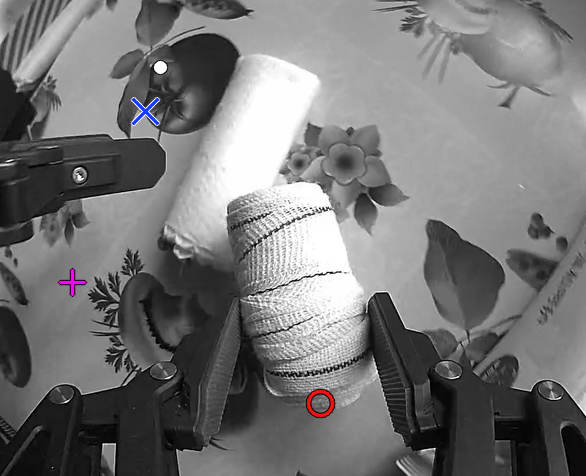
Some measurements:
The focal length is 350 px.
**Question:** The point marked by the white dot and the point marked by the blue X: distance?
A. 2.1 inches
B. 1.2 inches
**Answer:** B

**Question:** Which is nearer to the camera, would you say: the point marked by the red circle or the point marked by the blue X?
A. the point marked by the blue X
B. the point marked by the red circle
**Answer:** B

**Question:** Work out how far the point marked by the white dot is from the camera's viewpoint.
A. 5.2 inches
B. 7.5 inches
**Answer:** B

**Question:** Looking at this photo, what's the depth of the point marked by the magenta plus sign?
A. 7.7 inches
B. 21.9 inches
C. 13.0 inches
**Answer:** A

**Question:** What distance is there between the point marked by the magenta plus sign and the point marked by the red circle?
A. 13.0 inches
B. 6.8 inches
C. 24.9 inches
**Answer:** B

